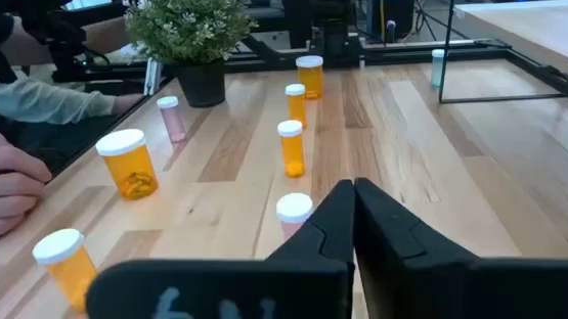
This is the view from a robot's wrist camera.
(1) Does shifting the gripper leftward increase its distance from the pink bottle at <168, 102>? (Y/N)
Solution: N
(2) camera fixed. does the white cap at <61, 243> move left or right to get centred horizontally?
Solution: right
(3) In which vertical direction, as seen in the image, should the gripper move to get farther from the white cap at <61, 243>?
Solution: up
